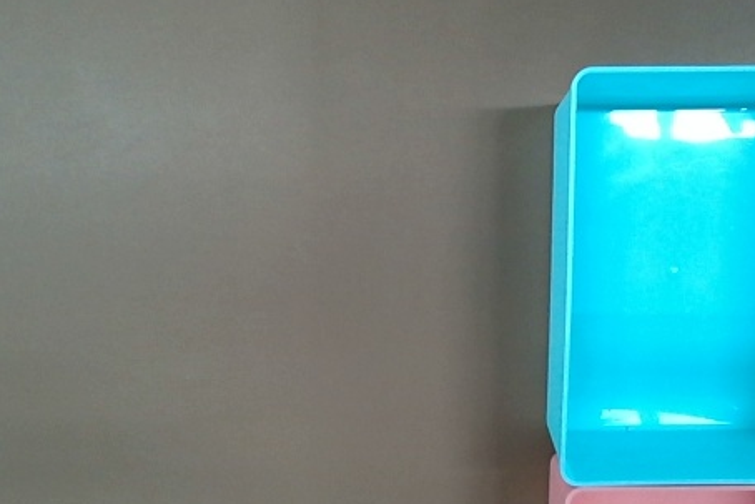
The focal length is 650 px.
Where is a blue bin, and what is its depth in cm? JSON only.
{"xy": [724, 192], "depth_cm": 57.5}
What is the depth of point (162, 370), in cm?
60.4
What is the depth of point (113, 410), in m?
0.610
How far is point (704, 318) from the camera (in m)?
0.591
